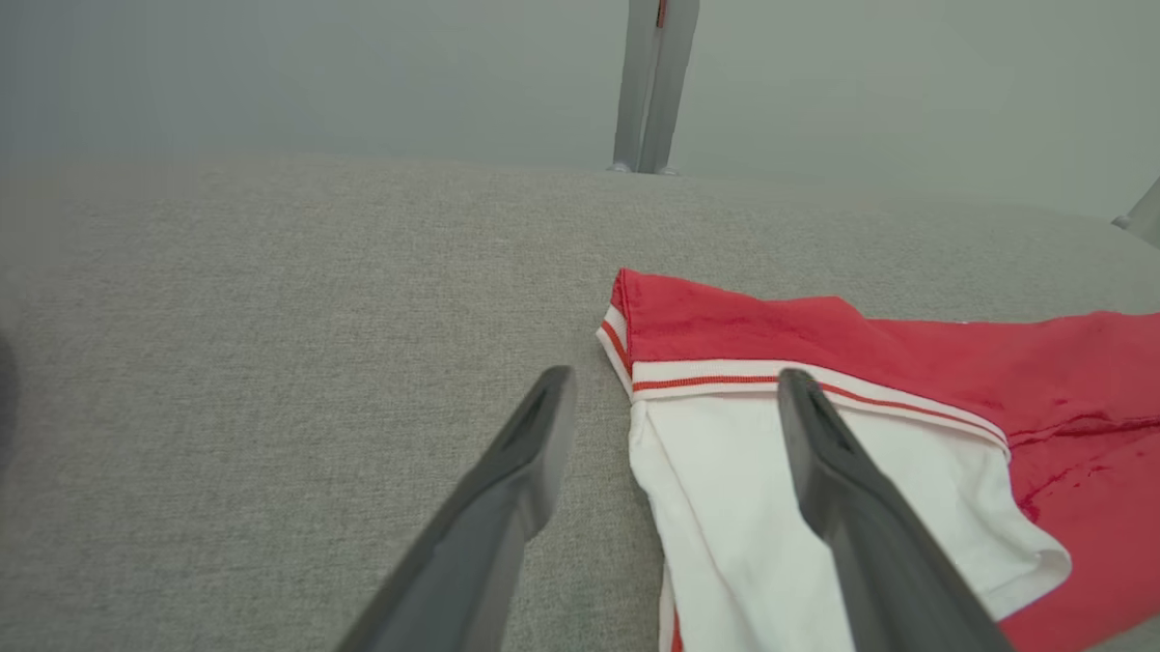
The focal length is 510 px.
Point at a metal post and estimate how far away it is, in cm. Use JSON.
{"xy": [652, 82], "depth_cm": 62.1}
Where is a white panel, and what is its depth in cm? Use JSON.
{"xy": [740, 518], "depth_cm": 16.9}
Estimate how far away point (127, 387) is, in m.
0.184
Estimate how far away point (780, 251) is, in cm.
33.0
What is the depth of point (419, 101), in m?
0.580
